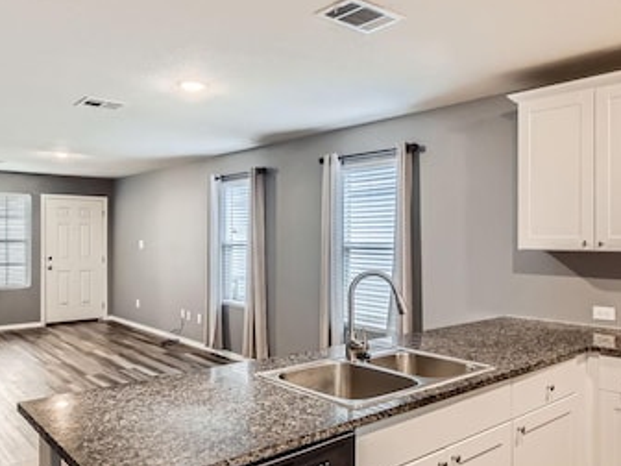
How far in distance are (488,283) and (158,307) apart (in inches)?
217

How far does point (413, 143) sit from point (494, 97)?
74 cm

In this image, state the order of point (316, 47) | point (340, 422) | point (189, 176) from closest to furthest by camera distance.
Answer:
point (340, 422), point (316, 47), point (189, 176)

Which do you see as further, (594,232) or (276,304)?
(276,304)

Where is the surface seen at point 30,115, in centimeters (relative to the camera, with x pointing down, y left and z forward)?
(-94, 224, 440)

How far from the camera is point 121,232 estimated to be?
9092 mm

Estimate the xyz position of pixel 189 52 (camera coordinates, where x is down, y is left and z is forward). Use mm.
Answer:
(-968, 650, 2952)

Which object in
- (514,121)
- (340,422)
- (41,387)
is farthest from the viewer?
(41,387)

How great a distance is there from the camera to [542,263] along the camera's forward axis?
3494 mm

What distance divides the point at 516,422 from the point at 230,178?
460 cm

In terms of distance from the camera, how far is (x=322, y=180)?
508cm

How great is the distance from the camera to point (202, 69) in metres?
3.24

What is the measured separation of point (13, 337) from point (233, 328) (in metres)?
3.59

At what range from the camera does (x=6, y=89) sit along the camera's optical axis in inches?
144

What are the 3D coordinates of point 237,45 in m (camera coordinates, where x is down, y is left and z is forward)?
(-0.97, 0.38, 2.84)

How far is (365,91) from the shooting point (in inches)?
145

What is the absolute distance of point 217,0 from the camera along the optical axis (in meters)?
2.33

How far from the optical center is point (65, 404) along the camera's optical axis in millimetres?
1790

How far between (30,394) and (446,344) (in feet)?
13.5

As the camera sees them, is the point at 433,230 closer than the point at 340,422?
No

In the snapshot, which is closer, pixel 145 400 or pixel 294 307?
pixel 145 400

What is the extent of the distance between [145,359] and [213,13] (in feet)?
16.1

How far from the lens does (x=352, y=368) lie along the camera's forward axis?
93.4 inches
